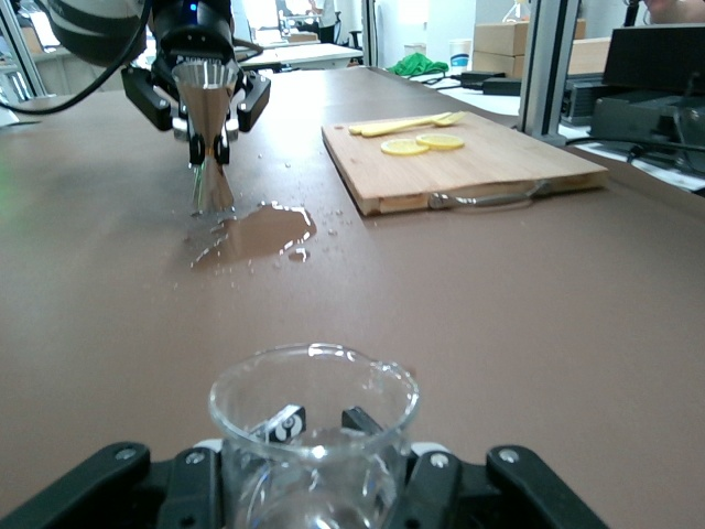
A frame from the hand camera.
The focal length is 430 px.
Q: depth from camera for the jigger at pixel 207,105
In cm, please. Digits only.
A: 33.7
Q: What's the 3D distance the cup at pixel 314,425 to the jigger at pixel 207,105 in cm? Digits only.
A: 28.3
Q: i need the depth for the cup at pixel 314,425
In cm, please. Digits only.
A: 14.8
